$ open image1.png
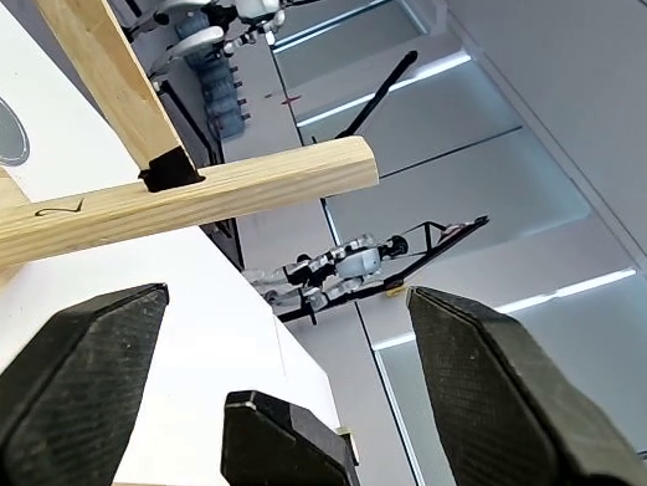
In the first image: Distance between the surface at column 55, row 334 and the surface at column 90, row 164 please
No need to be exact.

324 millimeters

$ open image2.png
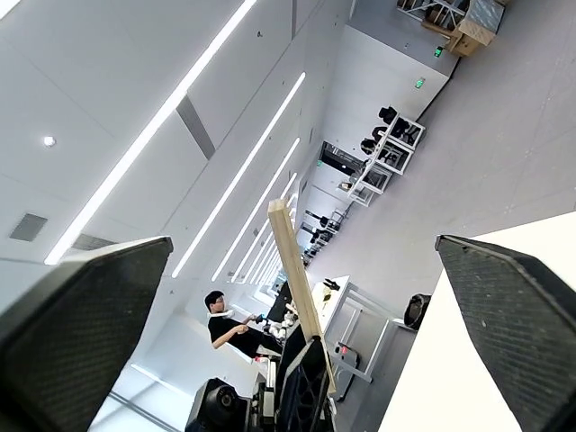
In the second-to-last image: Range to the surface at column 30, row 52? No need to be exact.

293 millimeters

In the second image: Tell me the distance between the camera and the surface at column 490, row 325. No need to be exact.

71 millimeters

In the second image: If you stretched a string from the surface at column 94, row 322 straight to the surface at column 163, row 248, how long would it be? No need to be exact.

32 millimeters

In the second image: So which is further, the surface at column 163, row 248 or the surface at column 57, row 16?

the surface at column 57, row 16

